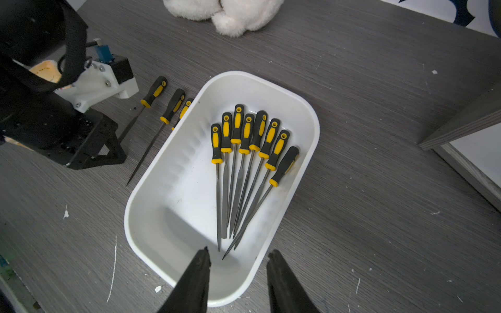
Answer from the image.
Must the end effector translate rightward to align with the white storage box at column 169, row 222?
(A) No
(B) Yes
A
Does the black-and-yellow-handled steel file at column 291, row 155 lie closer than 9 centimetres to the tips of the claw?
(A) No
(B) Yes
A
My fingers need to get to the plush toy. Left or right, up or down, forward or back, by how much each?
(A) left: 0.9 centimetres; up: 15.5 centimetres; forward: 30.1 centimetres
(B) left: 0.9 centimetres; down: 15.5 centimetres; forward: 30.1 centimetres
A
